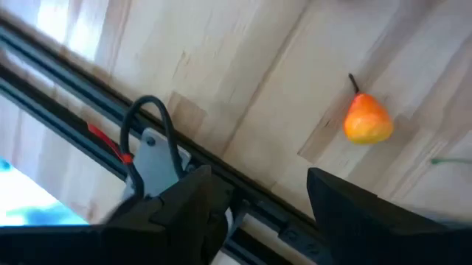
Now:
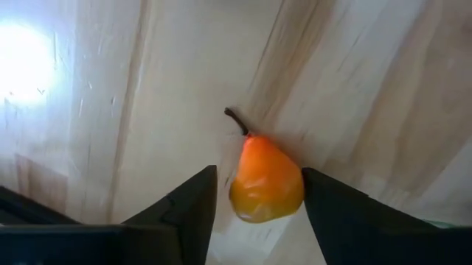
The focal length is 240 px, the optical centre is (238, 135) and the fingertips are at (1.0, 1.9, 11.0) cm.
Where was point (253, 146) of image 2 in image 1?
[364, 98]
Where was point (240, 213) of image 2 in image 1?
[352, 135]
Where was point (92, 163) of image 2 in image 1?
[232, 101]
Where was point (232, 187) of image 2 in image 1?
[345, 122]
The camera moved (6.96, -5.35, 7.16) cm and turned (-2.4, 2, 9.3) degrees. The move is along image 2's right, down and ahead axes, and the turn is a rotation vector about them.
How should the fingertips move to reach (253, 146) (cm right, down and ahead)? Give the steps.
Match in image 1: (364, 98)
Lens distortion: small
Corrected for the turn = (364, 98) rotated by (2.4, -2, -9.3) degrees = (346, 69)
Shift in x = 346 - 253 = 93 px
Pixels from centre = 346 - 238 = 108 px
Depth = (focal length · move right - pixels from centre · move ahead) / shift = (240 · 6.96 - 108 · 7.16) / 93 = (1670.4 - 773.28) / 93 = 897.12 / 93 = 9.6 cm
Right of the camera = (x - centre x) · depth / focal length = (253 - 238) · 9.6 / 240 = 0.6 cm
Down from the camera = (y - centre y) · depth / focal length = (146 - 135) · 9.6 / 240 = 0.4 cm
Offset = (right, down, depth) - fingertips = (0.6, 0.4, 9.6) - (1.0, 1.9, 11.0) = (-0.4, -1.5, -1.4) cm
If I closed now, would that point be between the fingertips? no
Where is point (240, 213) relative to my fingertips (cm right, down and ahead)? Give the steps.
Match in image 1: (352, 135)
Lens distortion: small
Corrected for the turn = (352, 135) rotated by (2.4, -2, -9.3) degrees = (340, 108)
Shift in y = 108 - 213 = -105 px
Pixels from centre = 108 - 135 = -27 px
Depth = (focal length · move down - pixels from centre · move ahead) / shift = (240 · (-5.35) - (-27) · 7.16) / (-105) = (-1284 - (-193.32)) / (-105) = -1090.68 / (-105) = 10.4 cm
Right of the camera = (x - centre x) · depth / focal length = (240 - 238) · 10.4 / 240 = 0.1 cm
Down from the camera = (y - centre y) · depth / focal length = (213 - 135) · 10.4 / 240 = 3.4 cm
Offset = (right, down, depth) - fingertips = (0.1, 3.4, 10.4) - (1.0, 1.9, 11.0) = (-0.9, 1.5, -0.6) cm
If I closed now, would that point be between the fingertips? maybe
